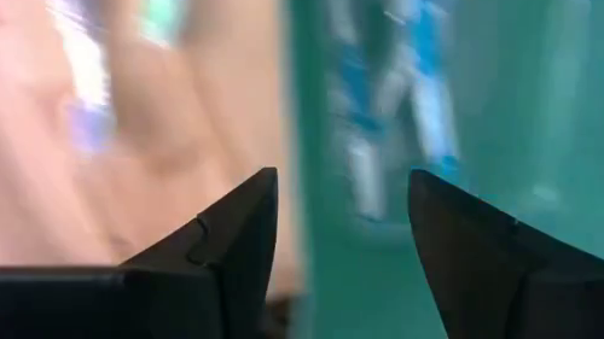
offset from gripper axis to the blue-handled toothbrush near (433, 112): right: 6.8 centimeters; down: 2.1 centimeters
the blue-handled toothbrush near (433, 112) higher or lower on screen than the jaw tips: higher
